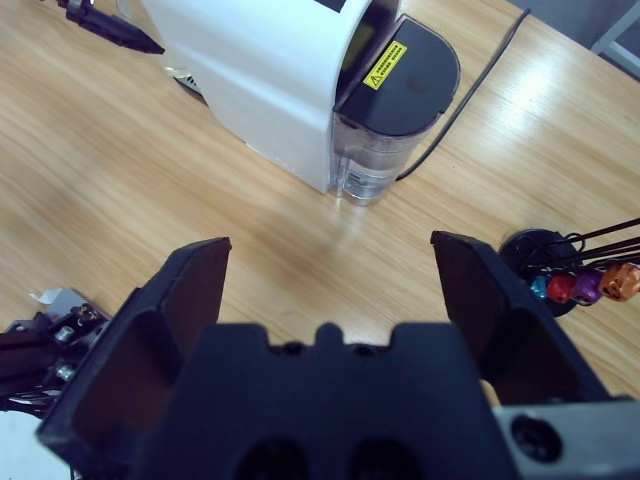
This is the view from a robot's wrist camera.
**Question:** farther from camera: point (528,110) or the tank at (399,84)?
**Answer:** point (528,110)

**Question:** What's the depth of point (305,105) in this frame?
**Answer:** 23.3 cm

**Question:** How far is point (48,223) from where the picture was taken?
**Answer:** 37.0 cm

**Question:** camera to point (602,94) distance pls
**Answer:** 42.1 cm

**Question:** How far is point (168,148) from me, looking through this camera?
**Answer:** 39.1 cm

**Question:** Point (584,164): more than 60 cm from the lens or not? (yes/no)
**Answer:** no

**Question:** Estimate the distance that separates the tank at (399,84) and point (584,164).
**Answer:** 34.6 cm

